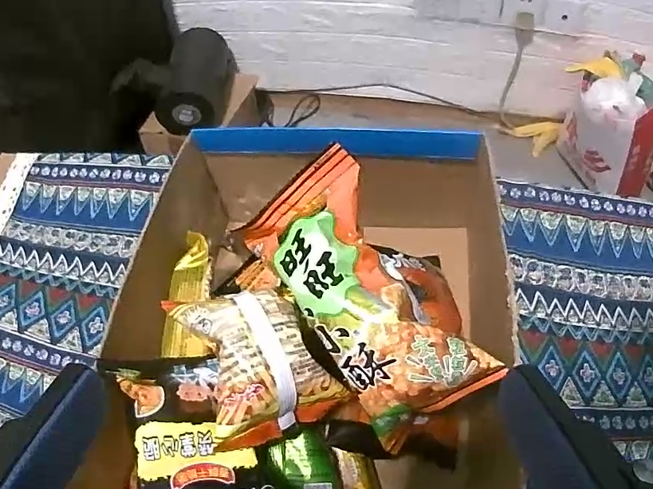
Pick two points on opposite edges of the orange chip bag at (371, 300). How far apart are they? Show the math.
Physical size ≈ 14.7 cm
Edges: (290, 182), (444, 406)
Size in the image = √((444 − 290)² + (406 − 182)²) = 272 px
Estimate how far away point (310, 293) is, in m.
0.243
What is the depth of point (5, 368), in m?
0.380
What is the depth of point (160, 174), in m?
0.489
